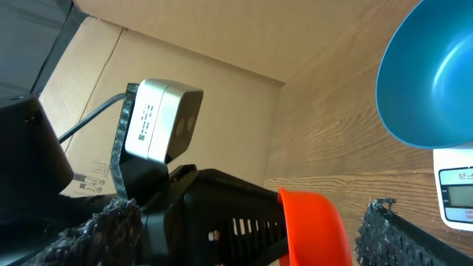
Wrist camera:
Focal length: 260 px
(1) Going 0.3 metres along the direction the fingers point: short of the blue bowl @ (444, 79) still? (Y/N)
Solution: N
(2) how much left or right till im lined up with the blue bowl
Solution: Right by 0.220 metres
